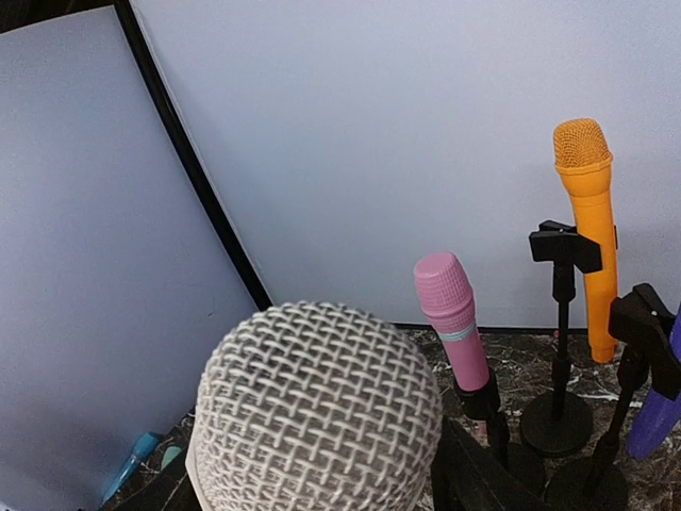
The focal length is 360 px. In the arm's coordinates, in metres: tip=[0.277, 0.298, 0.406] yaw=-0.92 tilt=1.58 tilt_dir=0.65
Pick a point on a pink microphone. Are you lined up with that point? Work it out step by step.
Pink microphone: pixel (443, 286)
Where the gripper would land, going straight down: (332, 440)
Gap right in the image ≈ 0.062 m
Gap up in the image ≈ 0.170 m
Image right, in the arm's axes = (cos(yaw), sin(yaw)) = (cos(-0.92), sin(-0.92)) = (0.606, -0.796)
Image up, in the arm's axes = (-sin(yaw), cos(yaw)) = (0.796, 0.606)
Move = gap right × image right + gap up × image up = 0.062 × (0.606, -0.796) + 0.170 × (0.796, 0.606) = (0.173, 0.054) m
Target = tip + move = (0.277, 0.298) + (0.173, 0.054) = (0.450, 0.352) m
Length of the move = √(0.173² + 0.054²) = 0.181 m
Lined up (within 0.02 m)? 0.181 ≥ 0.02, so no
